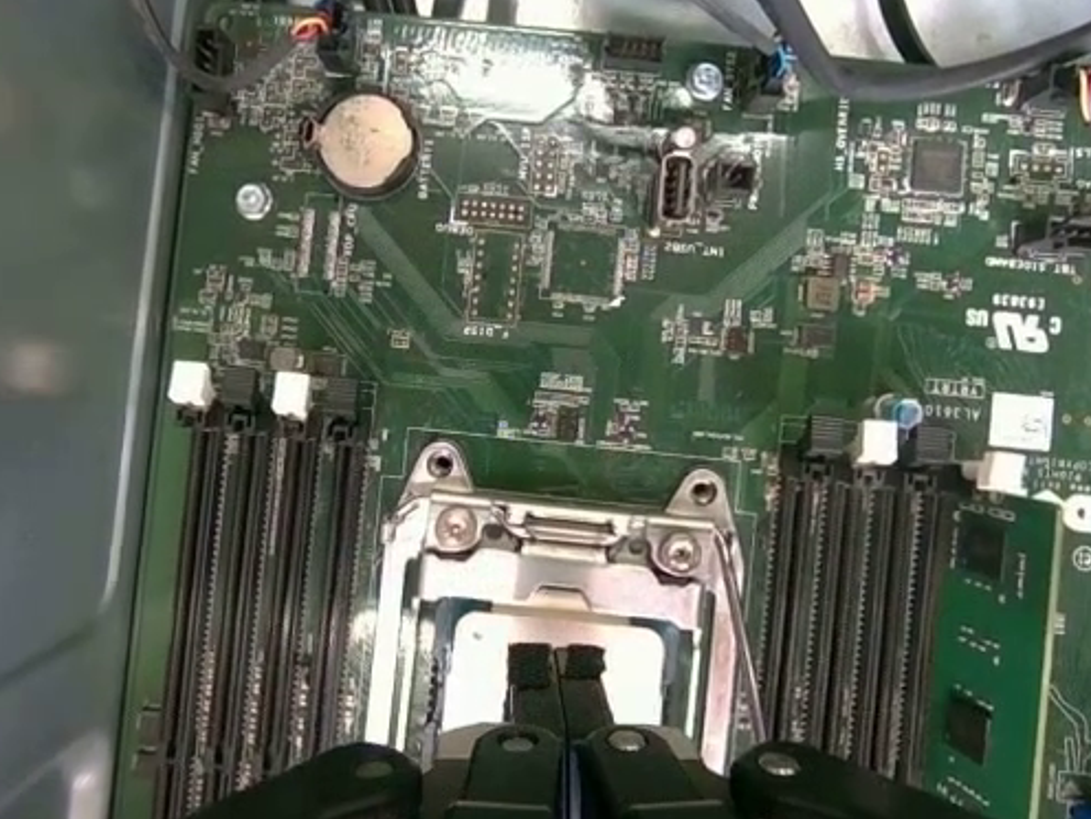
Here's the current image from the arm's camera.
The camera is separated from the chip at column 940, row 159 by 19 centimeters.
From the lens, the green motherboard at column 612, row 267 is about 19 centimeters away.
